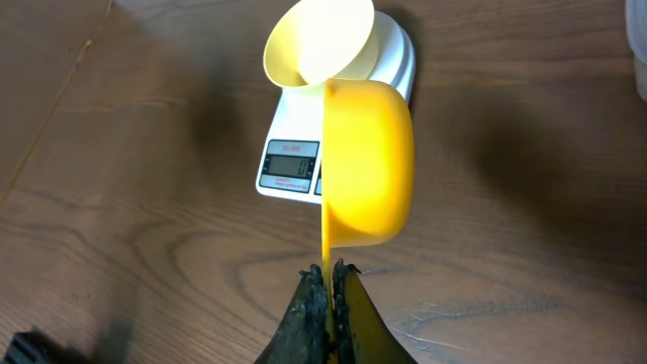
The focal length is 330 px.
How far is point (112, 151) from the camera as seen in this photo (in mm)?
573

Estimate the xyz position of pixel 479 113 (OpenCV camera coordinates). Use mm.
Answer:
(144, -60, 294)

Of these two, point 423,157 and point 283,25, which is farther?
point 283,25

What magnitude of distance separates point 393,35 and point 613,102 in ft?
0.616

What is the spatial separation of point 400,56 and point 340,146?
0.250 metres

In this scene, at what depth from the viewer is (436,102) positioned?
0.318 m

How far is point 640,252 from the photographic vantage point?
0.691 feet

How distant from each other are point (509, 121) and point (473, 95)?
42 mm

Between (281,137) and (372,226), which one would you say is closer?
(372,226)

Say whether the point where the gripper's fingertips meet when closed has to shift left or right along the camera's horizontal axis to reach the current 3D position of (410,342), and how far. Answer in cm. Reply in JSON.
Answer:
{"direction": "right", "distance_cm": 7.1}

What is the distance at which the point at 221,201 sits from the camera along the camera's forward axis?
40.3 cm

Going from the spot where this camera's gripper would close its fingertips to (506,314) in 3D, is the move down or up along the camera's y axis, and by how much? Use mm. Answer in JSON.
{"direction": "down", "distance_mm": 61}

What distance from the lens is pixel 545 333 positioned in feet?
0.715

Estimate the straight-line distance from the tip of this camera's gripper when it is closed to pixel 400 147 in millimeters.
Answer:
51

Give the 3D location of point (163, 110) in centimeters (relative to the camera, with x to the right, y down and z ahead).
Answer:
(-26.2, -11.6, 54.6)

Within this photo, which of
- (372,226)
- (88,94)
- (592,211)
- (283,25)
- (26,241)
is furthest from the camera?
(88,94)

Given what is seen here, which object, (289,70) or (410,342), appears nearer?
(410,342)

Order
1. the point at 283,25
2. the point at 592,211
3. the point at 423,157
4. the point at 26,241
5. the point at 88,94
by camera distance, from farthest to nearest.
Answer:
the point at 88,94, the point at 26,241, the point at 283,25, the point at 423,157, the point at 592,211

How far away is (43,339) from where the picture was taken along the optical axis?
468 mm

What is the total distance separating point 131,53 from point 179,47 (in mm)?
167

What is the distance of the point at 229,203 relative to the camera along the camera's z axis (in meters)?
0.395

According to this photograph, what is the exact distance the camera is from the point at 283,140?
1.190ft

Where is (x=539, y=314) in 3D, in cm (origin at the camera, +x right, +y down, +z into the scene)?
(15.0, 9.3, 22.3)

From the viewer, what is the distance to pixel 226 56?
516 millimetres

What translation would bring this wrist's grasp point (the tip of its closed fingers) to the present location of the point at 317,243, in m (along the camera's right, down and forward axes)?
(-0.002, 0.027, 0.227)

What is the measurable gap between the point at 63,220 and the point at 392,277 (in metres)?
0.585

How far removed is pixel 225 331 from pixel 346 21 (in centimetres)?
33.7
